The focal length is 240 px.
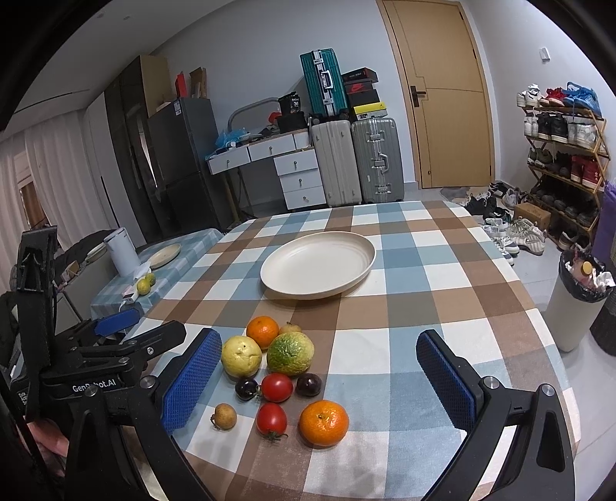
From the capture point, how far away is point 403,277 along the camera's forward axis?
35.3 centimetres

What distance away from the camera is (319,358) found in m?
0.259

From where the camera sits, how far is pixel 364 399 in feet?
0.668

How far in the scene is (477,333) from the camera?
230 millimetres

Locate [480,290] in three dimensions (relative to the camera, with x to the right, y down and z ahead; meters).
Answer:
(0.236, 0.035, 0.286)

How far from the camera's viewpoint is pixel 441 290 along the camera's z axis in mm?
309

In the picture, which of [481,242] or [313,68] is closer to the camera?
[481,242]

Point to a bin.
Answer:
(577, 304)

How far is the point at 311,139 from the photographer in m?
1.745

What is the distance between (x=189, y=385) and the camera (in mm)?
75

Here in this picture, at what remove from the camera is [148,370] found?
0.887ft

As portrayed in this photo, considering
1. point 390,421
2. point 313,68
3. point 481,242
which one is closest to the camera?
point 390,421

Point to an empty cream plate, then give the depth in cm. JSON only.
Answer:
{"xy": [318, 264], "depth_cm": 43.0}

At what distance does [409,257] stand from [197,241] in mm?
975

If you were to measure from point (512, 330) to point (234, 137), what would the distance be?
8.170 ft

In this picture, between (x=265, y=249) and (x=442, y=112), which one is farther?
(x=442, y=112)

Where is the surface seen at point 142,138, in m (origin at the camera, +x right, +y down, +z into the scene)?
(-2.002, -1.459, 1.813)

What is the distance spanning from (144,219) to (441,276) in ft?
10.705

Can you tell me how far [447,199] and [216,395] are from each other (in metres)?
2.278
